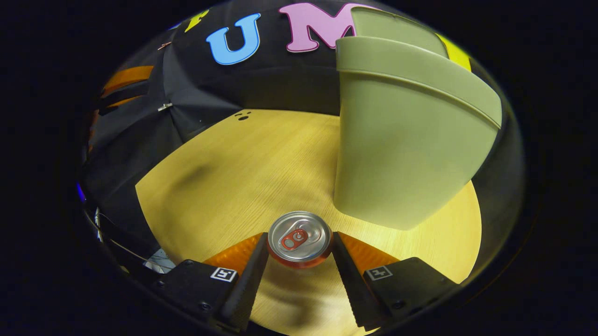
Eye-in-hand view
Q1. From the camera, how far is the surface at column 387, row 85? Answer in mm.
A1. approximately 84 millimetres

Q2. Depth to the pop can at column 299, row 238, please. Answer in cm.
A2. approximately 11.4 centimetres

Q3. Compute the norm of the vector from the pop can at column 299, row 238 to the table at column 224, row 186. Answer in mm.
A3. approximately 279 millimetres

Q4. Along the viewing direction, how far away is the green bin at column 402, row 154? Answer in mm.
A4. approximately 125 millimetres

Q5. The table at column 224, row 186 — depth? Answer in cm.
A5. approximately 32.7 centimetres

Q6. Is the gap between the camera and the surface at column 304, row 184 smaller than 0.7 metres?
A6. yes

